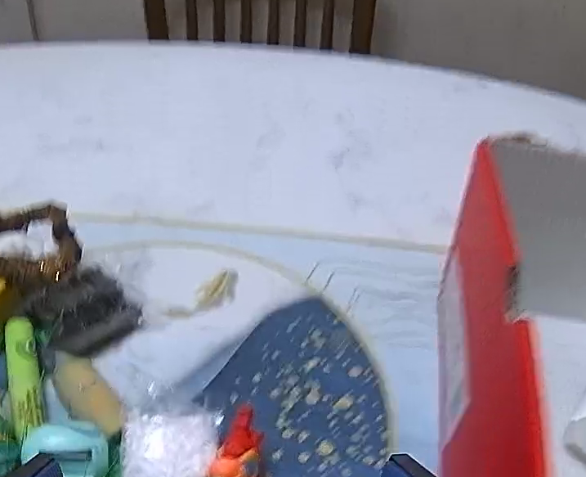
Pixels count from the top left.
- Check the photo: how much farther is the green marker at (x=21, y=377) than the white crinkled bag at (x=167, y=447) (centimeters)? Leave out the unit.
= 3.9
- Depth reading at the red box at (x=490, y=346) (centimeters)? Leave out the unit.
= 22.4
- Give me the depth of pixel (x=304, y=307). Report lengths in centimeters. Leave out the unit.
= 34.5
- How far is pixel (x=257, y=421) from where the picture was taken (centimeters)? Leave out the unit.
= 28.3
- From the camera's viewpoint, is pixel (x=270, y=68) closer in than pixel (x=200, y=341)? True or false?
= false
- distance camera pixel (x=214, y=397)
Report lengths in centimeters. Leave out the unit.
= 29.3
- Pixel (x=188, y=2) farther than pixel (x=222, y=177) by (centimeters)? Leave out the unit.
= 69.3
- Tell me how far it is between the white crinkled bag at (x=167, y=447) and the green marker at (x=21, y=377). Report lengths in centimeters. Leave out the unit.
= 9.3
